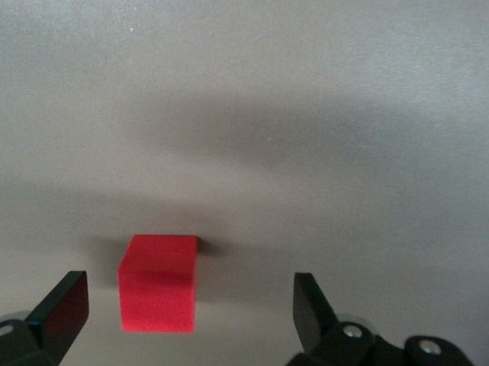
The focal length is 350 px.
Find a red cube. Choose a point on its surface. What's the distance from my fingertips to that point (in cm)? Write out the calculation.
Where the fingertips would meet: at (191, 295), depth ≈ 16.4 cm
Red cube: at (157, 281), depth ≈ 15.9 cm
Forward = object depth - fingertip depth = 15.9 - 16.4 = -0.5 cm
Right of the fingertips ≈ -1.5 cm
Down from the fingertips ≈ -0.8 cm
Straight-line distance = sqrt(forward^2 + right^2 + down^2) = sqrt((-0.5)^2 + (-1.5)^2 + (-0.8)^2) = 1.8 cm
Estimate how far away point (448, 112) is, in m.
0.169
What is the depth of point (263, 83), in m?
0.166
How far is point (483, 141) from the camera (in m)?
0.173
